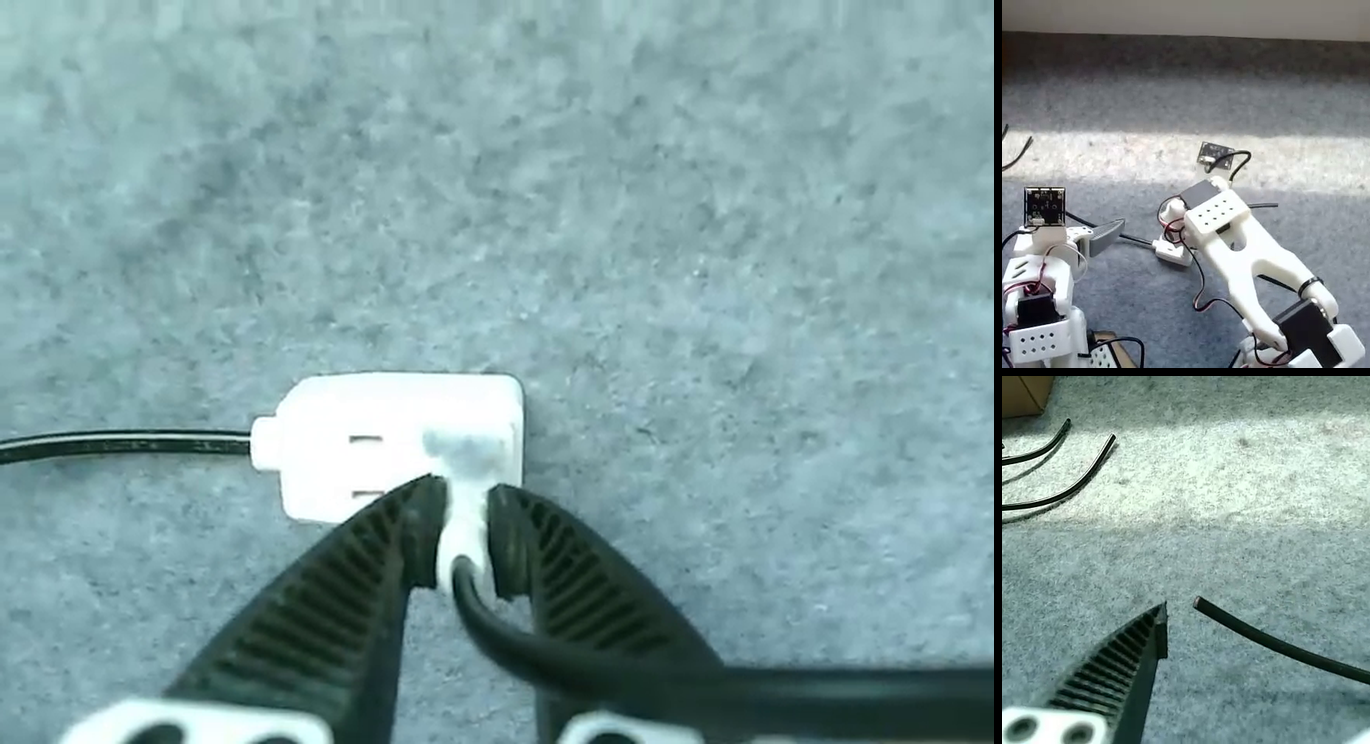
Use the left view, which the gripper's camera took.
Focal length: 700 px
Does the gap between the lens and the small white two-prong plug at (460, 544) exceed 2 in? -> yes
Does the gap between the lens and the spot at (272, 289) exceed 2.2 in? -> yes
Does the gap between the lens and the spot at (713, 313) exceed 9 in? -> no
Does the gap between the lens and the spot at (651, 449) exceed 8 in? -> no
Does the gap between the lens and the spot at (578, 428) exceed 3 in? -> yes
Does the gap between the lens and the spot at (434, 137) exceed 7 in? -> no
